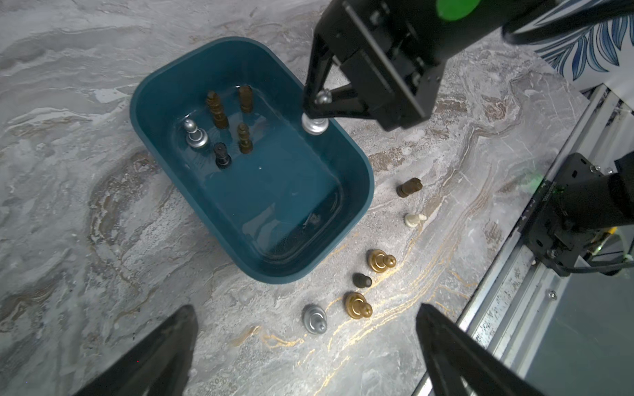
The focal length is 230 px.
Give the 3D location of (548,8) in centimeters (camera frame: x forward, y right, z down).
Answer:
(9.0, 9.1, -6.9)

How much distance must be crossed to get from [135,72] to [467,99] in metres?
0.496

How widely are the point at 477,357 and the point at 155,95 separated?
0.305 metres

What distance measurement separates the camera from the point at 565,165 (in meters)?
0.375

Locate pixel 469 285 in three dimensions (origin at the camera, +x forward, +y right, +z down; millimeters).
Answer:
(301, 193, 102)

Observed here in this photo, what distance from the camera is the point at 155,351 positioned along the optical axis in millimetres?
71

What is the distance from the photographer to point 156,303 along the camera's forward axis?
9.07 inches

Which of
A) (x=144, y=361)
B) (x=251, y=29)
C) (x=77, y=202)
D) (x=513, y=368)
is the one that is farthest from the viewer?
(x=251, y=29)

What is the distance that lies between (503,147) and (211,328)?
46.9 cm

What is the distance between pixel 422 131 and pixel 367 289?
231 millimetres

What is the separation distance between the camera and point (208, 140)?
0.278 metres

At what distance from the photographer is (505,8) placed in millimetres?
93

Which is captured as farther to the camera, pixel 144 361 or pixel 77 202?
pixel 77 202

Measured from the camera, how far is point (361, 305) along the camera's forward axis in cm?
23.7

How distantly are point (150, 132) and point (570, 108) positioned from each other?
66.4 centimetres

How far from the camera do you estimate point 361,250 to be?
0.285 meters

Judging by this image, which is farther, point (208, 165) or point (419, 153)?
point (419, 153)

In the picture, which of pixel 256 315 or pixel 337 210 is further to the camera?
pixel 337 210

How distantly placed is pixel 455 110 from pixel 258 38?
32.6 centimetres

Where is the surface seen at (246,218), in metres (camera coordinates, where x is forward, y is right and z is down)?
(0.264, -0.082, 0.022)

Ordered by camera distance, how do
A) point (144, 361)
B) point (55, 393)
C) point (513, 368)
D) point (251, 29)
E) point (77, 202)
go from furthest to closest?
point (251, 29) > point (513, 368) > point (77, 202) > point (55, 393) > point (144, 361)

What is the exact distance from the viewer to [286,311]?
0.253m

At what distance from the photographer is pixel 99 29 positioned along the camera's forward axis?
0.291m
